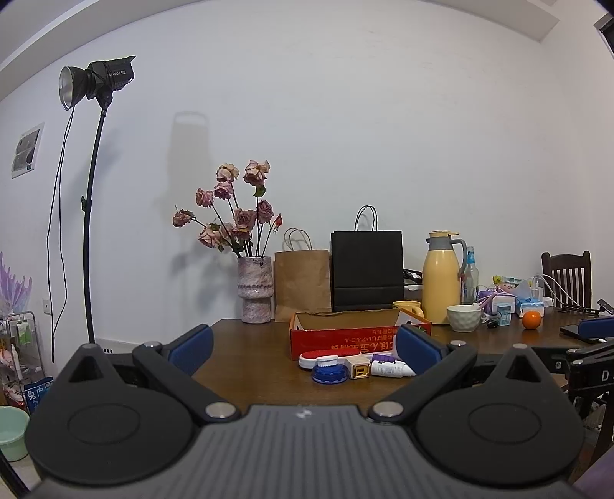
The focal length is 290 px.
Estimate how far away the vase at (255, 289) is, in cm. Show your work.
Real size ≈ 12.5 cm
Edge pixels: (238, 290), (273, 289)
Size in pixels = √((273 - 238)² + (290 - 289)²) = 35 px
Depth = focal length × real size / size in pixels = 290 × 12.5 / 35 = 103.6 cm
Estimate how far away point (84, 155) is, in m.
1.133
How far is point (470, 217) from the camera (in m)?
1.095
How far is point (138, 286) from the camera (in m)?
1.116
